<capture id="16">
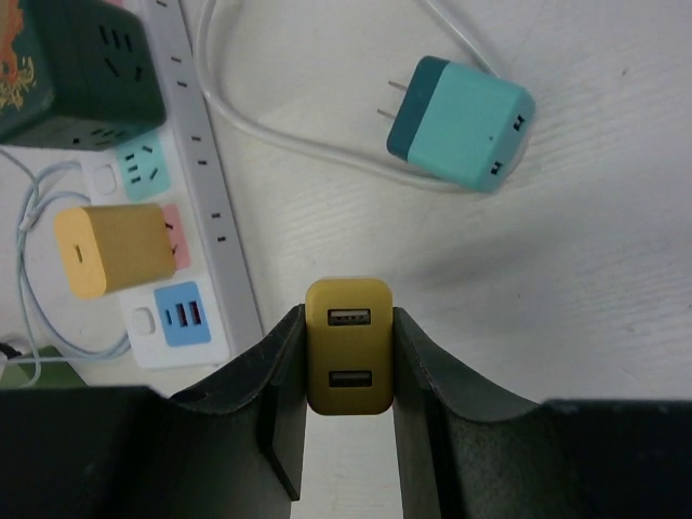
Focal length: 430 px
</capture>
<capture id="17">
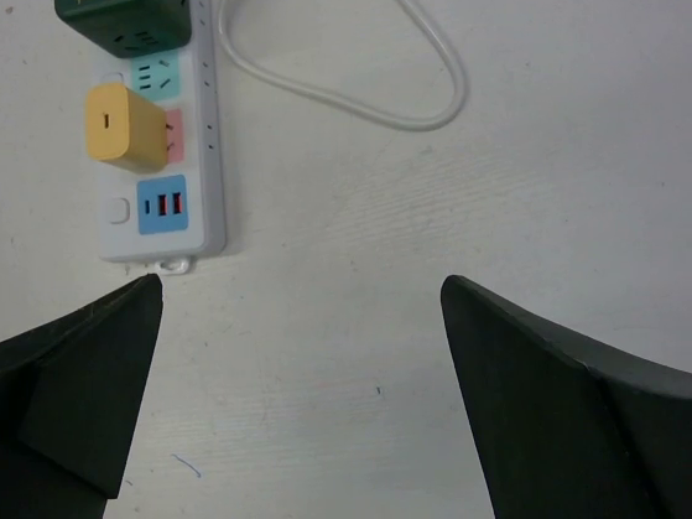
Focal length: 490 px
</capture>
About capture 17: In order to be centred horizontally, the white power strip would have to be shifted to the right.
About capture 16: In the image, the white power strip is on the left.
